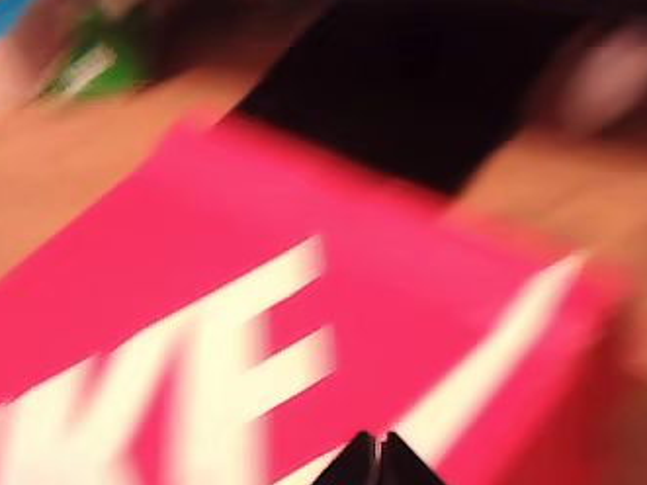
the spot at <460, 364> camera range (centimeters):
26.9
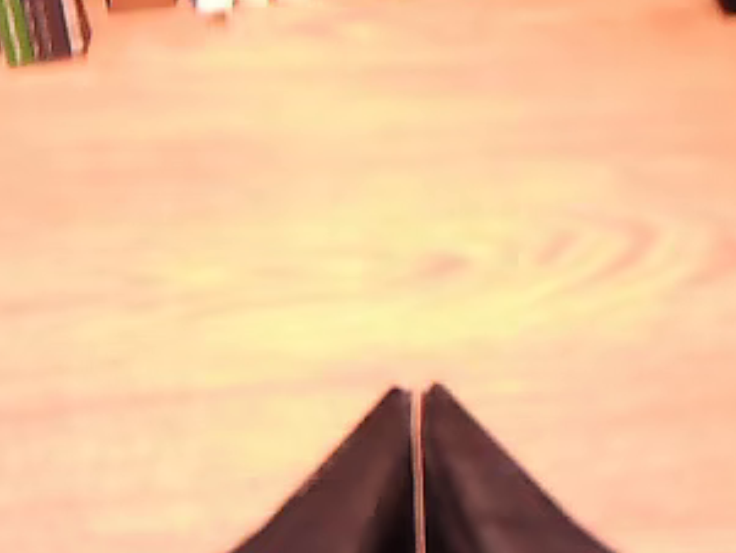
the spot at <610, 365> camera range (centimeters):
31.3
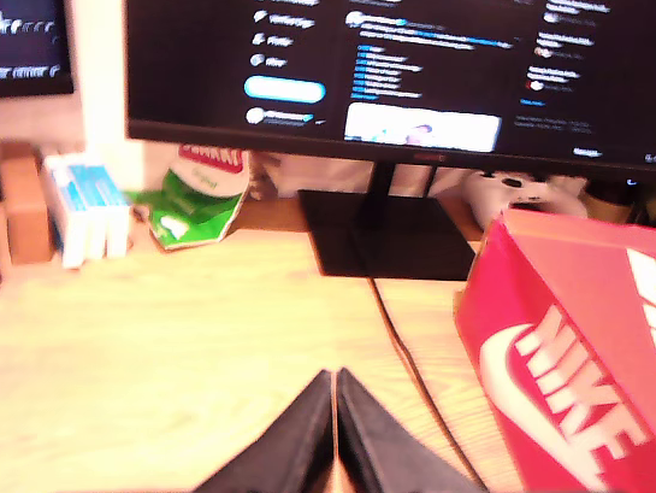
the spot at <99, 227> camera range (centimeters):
47.8
